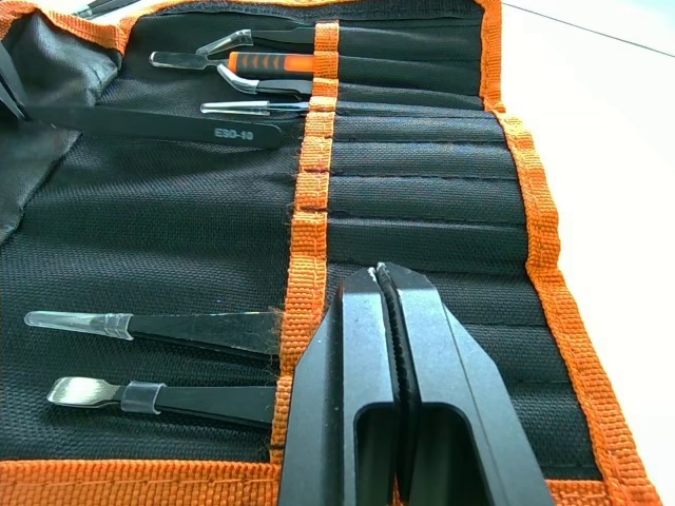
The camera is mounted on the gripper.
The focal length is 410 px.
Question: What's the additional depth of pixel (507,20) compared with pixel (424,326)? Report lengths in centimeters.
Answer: 12.8 cm

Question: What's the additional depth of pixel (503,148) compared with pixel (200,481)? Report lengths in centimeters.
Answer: 5.8 cm

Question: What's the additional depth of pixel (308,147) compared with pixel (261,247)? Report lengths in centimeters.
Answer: 2.2 cm

